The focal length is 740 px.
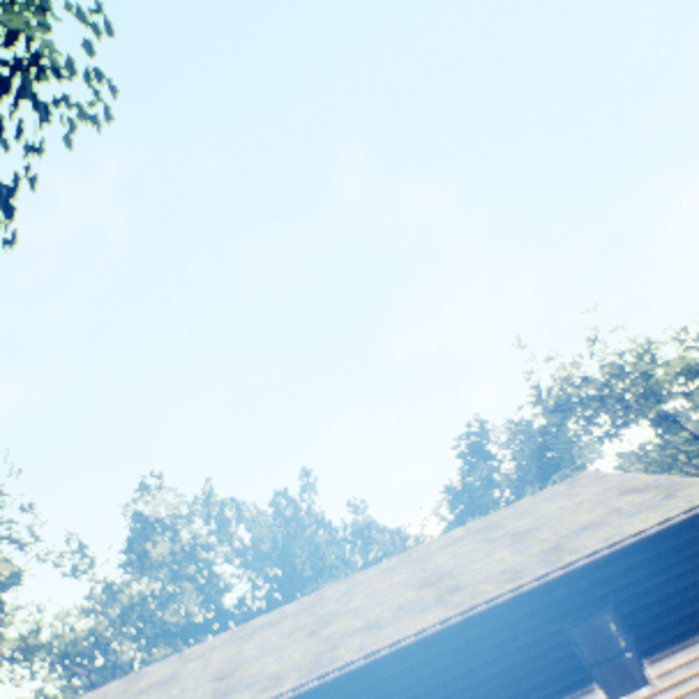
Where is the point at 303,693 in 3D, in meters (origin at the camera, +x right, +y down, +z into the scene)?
(-0.84, 6.31, 12.62)

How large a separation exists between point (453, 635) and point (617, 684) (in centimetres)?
1116

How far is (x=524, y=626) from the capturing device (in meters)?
13.0

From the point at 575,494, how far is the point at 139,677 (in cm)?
1141

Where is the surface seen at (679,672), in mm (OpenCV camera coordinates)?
(5824, 5766, 12477)

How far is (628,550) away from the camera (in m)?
13.5

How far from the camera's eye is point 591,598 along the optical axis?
13117 mm

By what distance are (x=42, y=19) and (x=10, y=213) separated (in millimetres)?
3018

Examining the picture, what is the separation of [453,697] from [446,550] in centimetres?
471

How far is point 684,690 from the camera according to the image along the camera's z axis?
40.5 feet

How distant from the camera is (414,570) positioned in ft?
53.1

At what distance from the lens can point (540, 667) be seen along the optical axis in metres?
12.6

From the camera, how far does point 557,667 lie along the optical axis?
12.6 m

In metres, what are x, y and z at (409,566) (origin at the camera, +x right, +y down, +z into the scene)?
(1.40, 5.20, 16.82)

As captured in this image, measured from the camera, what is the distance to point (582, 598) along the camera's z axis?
43.0 feet

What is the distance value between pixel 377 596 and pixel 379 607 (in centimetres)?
102

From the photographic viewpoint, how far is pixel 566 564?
478 inches

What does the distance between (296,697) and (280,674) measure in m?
0.60
